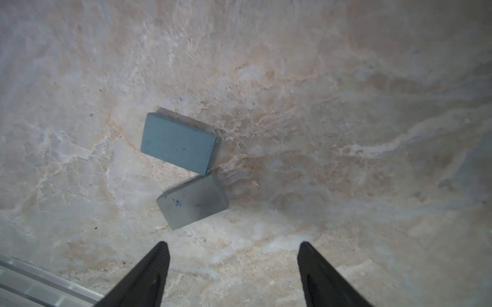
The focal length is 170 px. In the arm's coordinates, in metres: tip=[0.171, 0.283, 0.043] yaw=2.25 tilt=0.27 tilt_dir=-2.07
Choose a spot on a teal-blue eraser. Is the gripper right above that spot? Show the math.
Teal-blue eraser: at (178, 142)
Where the gripper would land: (240, 218)
Error right in the picture ~ -0.038 m
Error up in the picture ~ 0.053 m
Picture right, in the arm's axes = (cos(yaw), sin(yaw)) = (cos(2.25), sin(2.25)) = (-0.628, 0.778)
Picture up, in the arm's axes = (-sin(yaw), cos(yaw)) = (-0.778, -0.628)
Move = error right * picture right + error up * picture up = -0.038 * (-0.628, 0.778) + 0.053 * (-0.778, -0.628) = (-0.017, -0.063) m
Goal = tip + move = (0.171, 0.283) + (-0.017, -0.063) = (0.154, 0.220) m
Distance to move = sqrt((-0.017)**2 + (-0.063)**2) = 0.065 m
Lined up (within 0.02 m)? 0.065 >= 0.02, so no
